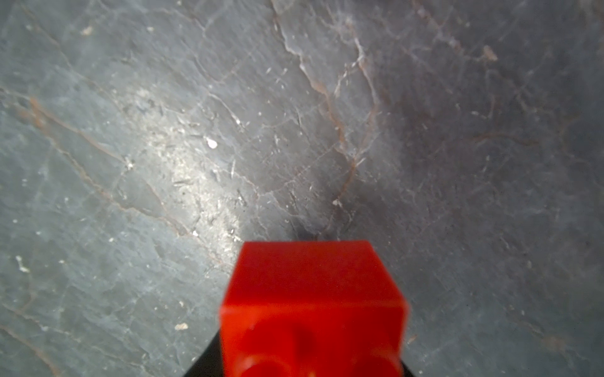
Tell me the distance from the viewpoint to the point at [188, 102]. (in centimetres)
Roughly 8.2cm from the viewpoint.
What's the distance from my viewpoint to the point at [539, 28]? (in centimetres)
Approximately 8.0cm.
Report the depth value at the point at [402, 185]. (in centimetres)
The point at [402, 185] sits about 9.3cm away.
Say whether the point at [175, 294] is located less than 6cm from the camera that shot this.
No
